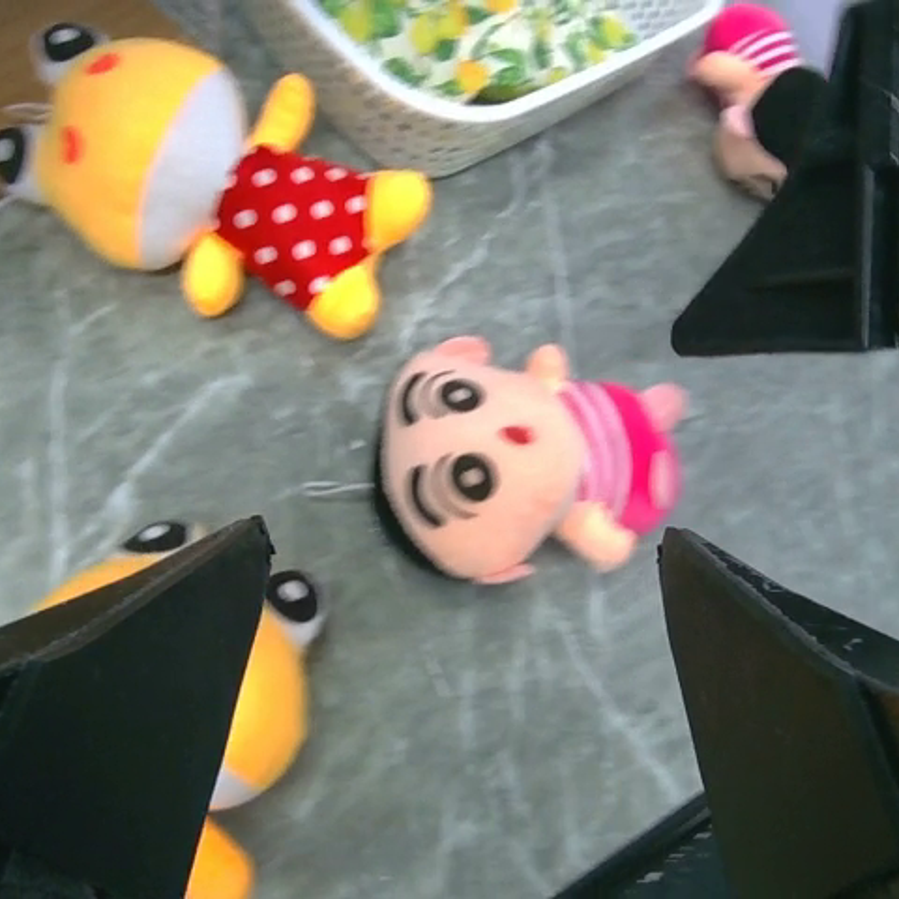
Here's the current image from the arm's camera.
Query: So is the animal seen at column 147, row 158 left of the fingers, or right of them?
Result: left
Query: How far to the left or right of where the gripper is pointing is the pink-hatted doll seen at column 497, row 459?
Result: right 0.7 cm
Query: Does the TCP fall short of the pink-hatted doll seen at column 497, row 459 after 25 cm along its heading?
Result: no
